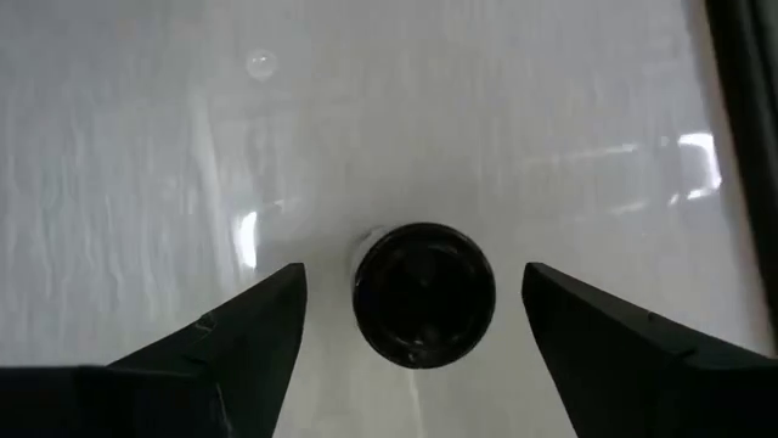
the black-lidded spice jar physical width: 0.045 metres
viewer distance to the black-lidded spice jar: 0.123 metres
